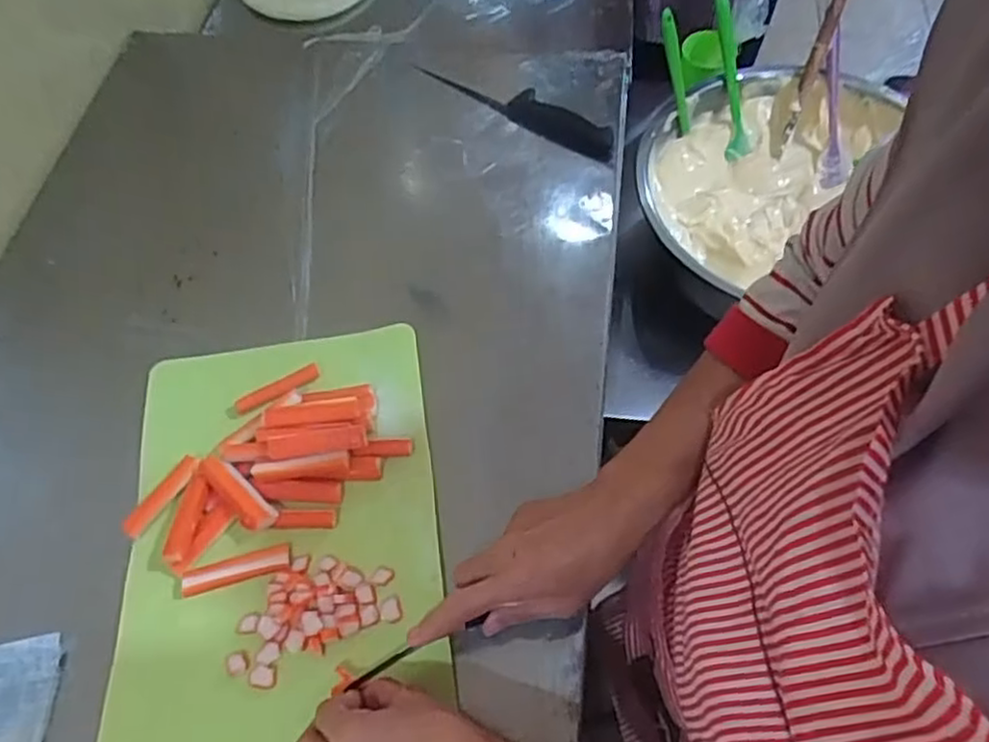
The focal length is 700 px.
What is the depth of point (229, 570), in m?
0.52
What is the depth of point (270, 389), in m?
0.59
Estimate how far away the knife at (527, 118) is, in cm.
75.6
